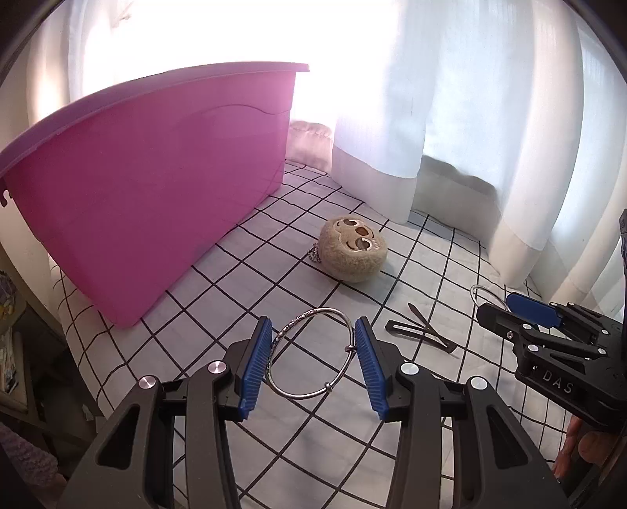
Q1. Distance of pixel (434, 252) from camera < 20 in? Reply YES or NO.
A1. YES.

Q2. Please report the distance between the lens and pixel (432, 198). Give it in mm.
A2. 325 mm, roughly.

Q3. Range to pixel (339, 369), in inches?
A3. About 6.8 in from the camera.

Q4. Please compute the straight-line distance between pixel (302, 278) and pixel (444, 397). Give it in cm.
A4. It's about 18.2 cm.

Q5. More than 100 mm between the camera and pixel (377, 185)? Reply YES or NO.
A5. YES.

